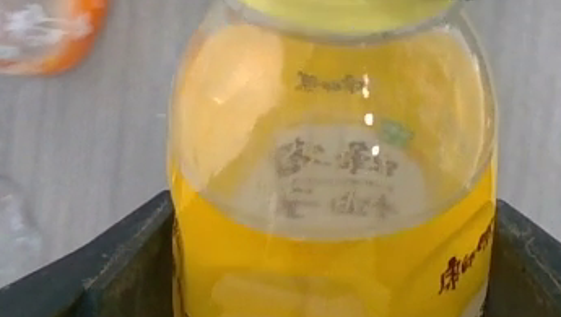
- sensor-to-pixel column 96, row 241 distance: 11.6 cm
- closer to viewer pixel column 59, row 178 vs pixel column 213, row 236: pixel column 213, row 236
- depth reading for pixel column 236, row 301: 10.4 cm
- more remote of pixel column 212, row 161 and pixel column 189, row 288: pixel column 189, row 288
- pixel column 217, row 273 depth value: 10.3 cm
